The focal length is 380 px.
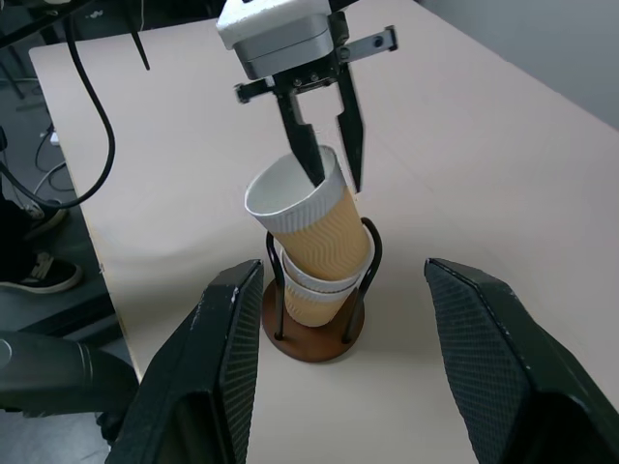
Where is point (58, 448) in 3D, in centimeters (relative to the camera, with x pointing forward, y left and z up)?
(92.5, 59.6, -52.4)

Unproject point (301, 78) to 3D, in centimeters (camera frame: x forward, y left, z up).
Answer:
(22.4, 0.1, 9.1)

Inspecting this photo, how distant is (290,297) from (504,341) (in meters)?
0.272

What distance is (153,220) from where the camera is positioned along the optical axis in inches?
17.45

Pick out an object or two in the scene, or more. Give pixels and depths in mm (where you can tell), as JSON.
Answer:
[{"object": "top paper cup", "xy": [301, 223], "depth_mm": 249}, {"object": "wire cup holder", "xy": [315, 345]}]

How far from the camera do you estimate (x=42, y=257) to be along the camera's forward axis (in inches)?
44.13

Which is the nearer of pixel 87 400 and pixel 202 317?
pixel 202 317

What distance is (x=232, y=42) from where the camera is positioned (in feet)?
0.553

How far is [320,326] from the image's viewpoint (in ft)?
1.233

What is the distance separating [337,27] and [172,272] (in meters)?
0.307

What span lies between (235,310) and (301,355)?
0.304 meters

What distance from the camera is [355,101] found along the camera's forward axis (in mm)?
240

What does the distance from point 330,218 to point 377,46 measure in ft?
0.352

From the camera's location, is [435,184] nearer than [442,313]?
No

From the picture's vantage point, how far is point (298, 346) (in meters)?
0.364

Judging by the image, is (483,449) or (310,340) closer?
(483,449)

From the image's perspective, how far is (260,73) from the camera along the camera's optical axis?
183mm

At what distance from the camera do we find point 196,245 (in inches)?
16.90
